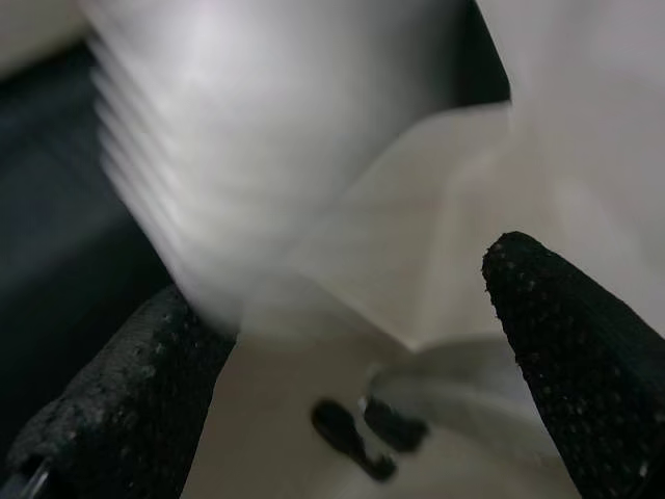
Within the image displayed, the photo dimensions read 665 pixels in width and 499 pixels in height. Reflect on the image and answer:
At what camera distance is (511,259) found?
0.087m

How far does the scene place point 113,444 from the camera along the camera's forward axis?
5.8 cm

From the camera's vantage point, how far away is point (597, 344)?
67 mm

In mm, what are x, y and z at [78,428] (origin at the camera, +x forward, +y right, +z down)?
(55, -34, 24)

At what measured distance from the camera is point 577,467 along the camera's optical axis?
2.71 inches

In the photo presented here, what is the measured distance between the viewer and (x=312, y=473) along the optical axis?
828mm

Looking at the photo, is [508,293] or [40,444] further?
[508,293]

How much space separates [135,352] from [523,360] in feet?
0.234

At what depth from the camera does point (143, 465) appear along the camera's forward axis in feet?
0.201

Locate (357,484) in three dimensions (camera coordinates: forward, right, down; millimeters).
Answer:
(805, 35, 450)

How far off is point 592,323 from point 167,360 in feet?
0.231

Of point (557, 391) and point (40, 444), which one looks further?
point (557, 391)

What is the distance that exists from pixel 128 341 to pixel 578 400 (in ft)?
0.242

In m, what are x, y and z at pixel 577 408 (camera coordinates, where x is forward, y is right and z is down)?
(0.071, 0.040, 0.027)

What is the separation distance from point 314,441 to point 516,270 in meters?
0.836

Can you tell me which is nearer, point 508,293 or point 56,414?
point 56,414

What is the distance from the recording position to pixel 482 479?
705 mm

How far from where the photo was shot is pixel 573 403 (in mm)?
72

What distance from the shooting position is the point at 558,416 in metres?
0.074

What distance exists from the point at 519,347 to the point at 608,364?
0.022m
